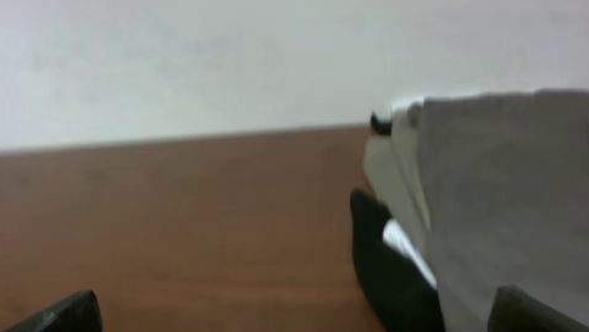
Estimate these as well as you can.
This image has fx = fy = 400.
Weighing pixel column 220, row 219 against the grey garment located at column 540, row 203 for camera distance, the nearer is the grey garment located at column 540, row 203.
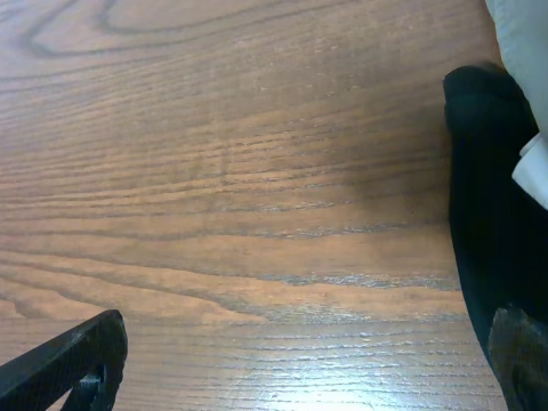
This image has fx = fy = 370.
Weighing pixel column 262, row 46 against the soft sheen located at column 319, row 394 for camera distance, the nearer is the soft sheen located at column 319, row 394.
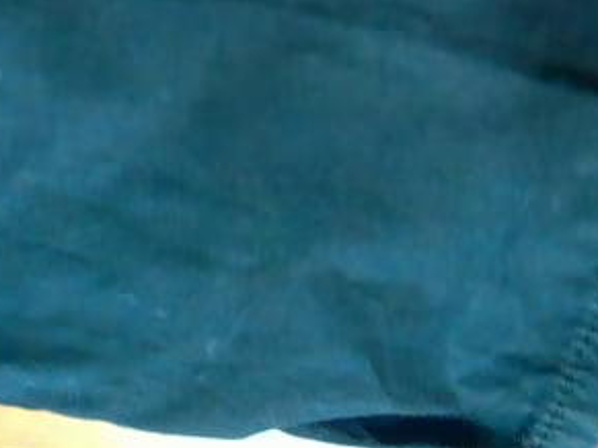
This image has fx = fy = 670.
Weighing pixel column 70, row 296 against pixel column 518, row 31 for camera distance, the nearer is pixel column 518, row 31.
